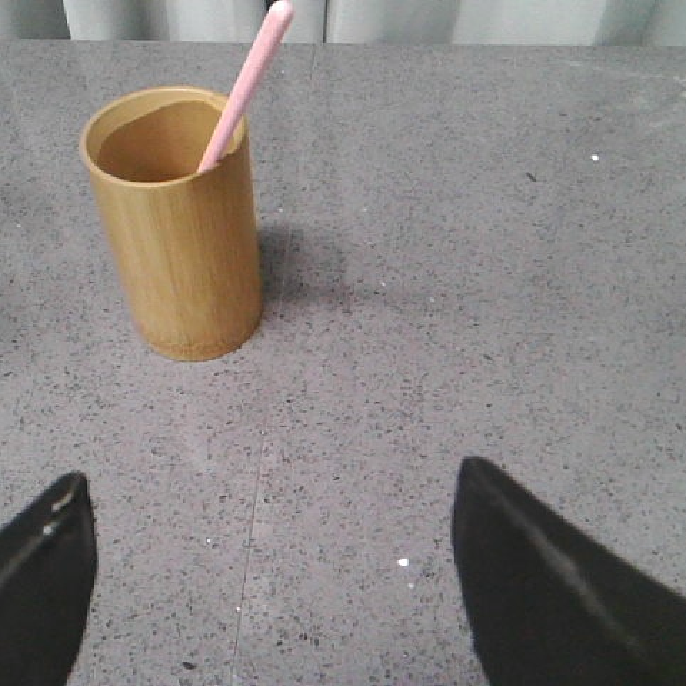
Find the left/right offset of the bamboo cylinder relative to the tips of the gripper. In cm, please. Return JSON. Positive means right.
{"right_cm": -4.6}

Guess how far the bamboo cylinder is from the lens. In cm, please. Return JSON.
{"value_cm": 32.5}

